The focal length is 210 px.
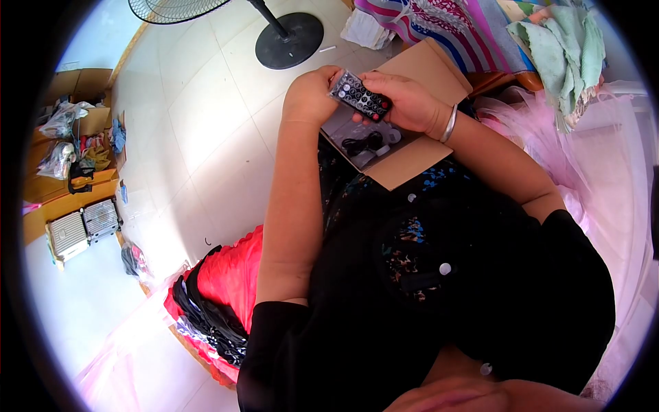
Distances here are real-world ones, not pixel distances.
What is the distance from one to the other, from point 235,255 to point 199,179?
782mm

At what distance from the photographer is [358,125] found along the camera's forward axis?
1.347 feet

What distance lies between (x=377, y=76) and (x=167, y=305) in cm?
148.8

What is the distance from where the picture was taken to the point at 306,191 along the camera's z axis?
0.255m

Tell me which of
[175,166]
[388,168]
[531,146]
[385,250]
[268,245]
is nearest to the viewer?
[385,250]

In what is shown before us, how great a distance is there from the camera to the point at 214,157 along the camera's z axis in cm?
104.7

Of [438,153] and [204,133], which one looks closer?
[438,153]

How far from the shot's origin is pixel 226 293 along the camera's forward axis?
698mm

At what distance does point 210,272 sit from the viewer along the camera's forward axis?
0.728 meters

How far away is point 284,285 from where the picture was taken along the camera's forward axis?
0.234 metres

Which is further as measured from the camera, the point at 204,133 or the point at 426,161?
the point at 204,133

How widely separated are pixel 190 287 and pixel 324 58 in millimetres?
1261

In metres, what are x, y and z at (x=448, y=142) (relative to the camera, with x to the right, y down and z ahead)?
(0.145, -0.099, 0.261)

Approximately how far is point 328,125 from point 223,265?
25.20 inches

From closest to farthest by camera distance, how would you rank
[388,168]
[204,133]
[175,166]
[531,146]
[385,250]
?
[385,250] < [388,168] < [531,146] < [204,133] < [175,166]

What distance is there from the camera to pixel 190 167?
1092 mm

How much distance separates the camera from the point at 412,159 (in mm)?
283

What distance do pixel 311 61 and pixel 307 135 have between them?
851 millimetres

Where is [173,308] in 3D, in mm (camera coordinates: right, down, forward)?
(-1019, 563, 841)

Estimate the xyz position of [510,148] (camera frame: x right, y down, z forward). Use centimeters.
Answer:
(22.3, -8.7, 21.3)

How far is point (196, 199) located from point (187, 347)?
2.165 meters

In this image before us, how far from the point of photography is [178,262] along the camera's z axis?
4.387ft

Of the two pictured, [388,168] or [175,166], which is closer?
[388,168]
